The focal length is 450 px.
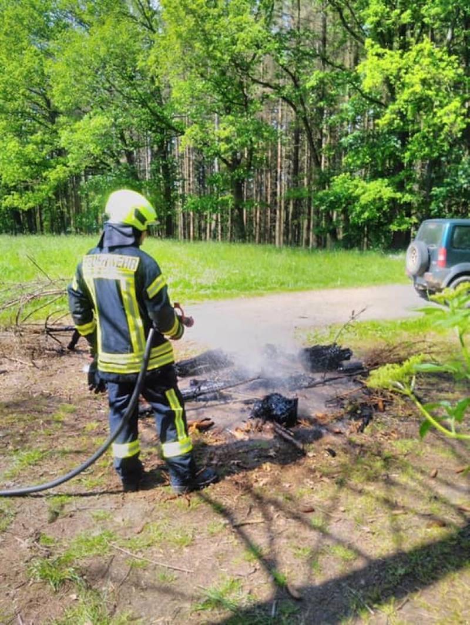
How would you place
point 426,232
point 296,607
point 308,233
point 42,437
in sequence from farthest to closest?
point 308,233 → point 426,232 → point 42,437 → point 296,607

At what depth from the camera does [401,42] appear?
17.9 metres

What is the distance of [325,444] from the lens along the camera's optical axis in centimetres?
367

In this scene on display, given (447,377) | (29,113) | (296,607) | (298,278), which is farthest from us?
(29,113)

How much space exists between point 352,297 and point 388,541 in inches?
305

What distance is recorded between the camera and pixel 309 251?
16984 mm

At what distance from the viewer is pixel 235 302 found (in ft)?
30.3

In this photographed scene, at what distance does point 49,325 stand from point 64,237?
14.4 meters

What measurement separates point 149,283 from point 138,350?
46 cm

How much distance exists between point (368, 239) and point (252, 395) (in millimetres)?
19111

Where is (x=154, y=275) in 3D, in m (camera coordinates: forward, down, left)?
(2.84, -0.24, 0.51)

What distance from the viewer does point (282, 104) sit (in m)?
28.4

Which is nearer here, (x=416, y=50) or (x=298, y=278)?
(x=298, y=278)

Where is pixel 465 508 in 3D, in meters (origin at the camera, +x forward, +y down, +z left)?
(2.83, 1.24, -1.45)

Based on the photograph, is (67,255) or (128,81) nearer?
(67,255)

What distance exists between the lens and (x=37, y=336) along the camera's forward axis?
6.38 metres

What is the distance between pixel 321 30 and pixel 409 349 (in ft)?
68.6

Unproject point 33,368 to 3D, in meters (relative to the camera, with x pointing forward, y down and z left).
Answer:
(5.61, 0.69, 2.52)

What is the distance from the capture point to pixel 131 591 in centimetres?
222

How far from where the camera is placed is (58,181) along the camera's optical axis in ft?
84.6

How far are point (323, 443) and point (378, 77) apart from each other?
15.6 meters

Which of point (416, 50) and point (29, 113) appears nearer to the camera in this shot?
point (416, 50)

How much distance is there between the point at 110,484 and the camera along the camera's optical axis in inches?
126
